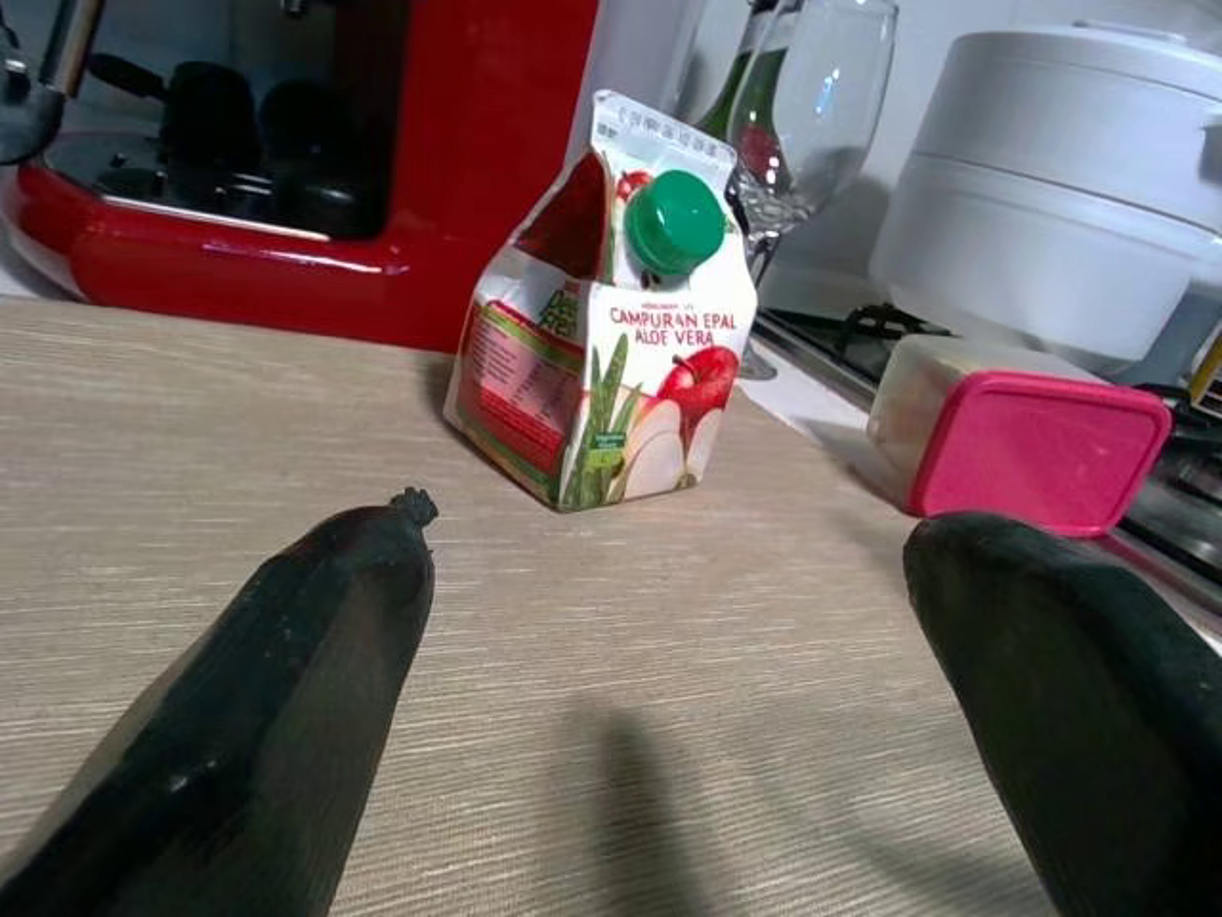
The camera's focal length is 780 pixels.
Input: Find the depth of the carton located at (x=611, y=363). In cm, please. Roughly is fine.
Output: around 22 centimeters
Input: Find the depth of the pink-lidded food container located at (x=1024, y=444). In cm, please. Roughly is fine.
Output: around 29 centimeters
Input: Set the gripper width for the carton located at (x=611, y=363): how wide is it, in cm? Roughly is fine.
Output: around 9 centimeters
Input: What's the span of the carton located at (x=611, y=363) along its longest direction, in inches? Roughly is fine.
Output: around 5 inches
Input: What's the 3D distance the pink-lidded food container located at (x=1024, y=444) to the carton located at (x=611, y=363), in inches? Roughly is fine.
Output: around 7 inches
